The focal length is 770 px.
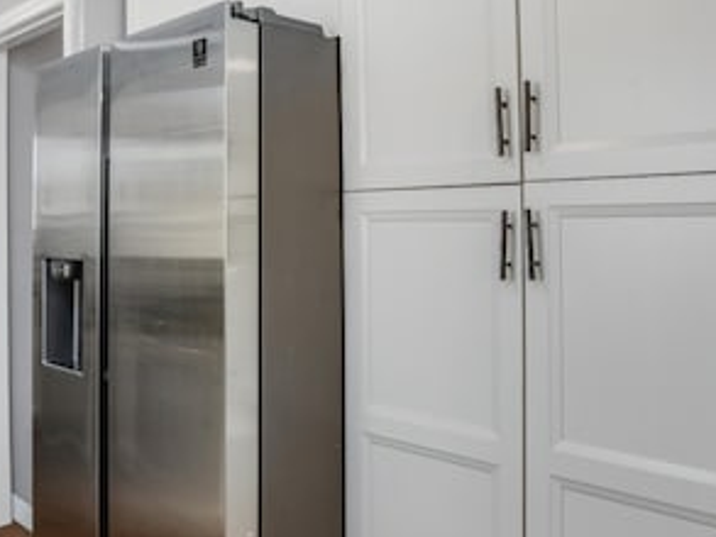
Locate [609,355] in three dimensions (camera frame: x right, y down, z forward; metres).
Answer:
(0.45, 0.16, 1.56)

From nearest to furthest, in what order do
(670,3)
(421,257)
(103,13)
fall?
1. (670,3)
2. (421,257)
3. (103,13)

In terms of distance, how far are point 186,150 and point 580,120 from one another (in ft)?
2.69

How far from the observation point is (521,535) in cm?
169

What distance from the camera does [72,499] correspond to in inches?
81.7

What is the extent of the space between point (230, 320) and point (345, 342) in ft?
1.23

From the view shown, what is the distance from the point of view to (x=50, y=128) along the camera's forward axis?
2.10m

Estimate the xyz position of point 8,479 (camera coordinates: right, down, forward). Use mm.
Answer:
(-1545, 943, 3185)

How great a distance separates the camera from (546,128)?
1612 millimetres

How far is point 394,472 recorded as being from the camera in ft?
6.16

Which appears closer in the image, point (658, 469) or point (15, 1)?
point (658, 469)

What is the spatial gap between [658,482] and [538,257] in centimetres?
45

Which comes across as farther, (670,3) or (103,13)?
(103,13)

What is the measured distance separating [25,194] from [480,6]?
232 cm

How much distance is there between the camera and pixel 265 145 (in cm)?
172

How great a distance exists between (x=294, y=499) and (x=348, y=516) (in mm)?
197

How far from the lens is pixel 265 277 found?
5.67 feet

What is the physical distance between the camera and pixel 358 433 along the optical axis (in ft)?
6.35

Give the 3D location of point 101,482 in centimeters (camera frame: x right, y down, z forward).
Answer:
(-69, 58, 198)

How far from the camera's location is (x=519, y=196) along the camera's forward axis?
1656 millimetres

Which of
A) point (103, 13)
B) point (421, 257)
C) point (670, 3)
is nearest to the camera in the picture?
point (670, 3)

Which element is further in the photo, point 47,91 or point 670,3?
point 47,91

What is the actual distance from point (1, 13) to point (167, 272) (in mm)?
1752
